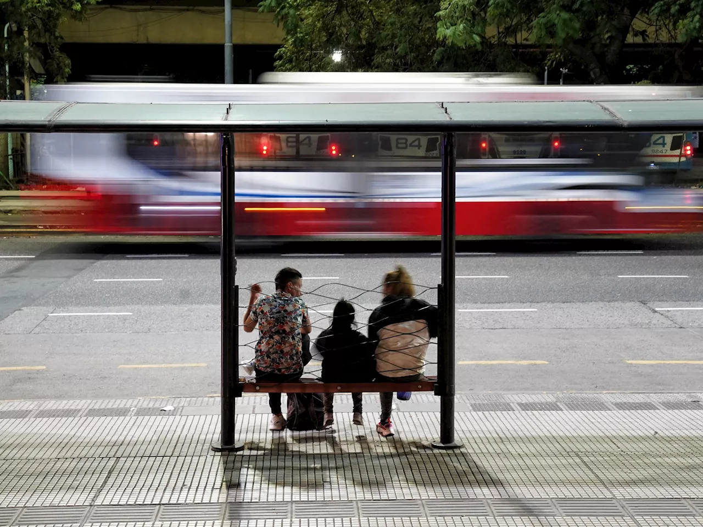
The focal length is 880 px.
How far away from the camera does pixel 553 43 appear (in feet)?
62.6

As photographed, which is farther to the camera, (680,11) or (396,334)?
(680,11)

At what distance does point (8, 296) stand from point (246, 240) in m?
5.21

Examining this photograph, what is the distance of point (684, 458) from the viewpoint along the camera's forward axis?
19.2ft

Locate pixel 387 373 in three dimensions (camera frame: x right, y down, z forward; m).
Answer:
(0.26, 0.79, 6.30)

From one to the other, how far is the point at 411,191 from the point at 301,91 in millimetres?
2646

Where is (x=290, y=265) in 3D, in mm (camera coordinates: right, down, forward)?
(-1021, 42, 14789)

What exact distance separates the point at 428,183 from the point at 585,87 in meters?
3.29

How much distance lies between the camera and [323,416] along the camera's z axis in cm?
666

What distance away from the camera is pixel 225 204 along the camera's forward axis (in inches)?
231

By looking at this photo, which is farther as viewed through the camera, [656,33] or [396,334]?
[656,33]

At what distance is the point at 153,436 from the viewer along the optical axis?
6.48 metres

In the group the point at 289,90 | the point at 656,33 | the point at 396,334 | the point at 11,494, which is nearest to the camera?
the point at 11,494

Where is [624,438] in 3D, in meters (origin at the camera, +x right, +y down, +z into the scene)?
(1.98, 1.27, 6.38)

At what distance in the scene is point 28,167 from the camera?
16406 mm

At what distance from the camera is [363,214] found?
51.0ft

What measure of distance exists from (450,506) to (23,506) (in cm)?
241

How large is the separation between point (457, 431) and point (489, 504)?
5.47 feet

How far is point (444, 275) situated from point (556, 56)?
1839cm

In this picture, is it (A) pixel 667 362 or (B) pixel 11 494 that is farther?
(A) pixel 667 362

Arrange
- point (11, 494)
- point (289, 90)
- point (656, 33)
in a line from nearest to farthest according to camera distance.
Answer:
point (11, 494), point (289, 90), point (656, 33)

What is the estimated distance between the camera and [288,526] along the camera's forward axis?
471cm

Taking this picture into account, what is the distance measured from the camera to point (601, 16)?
19203 mm
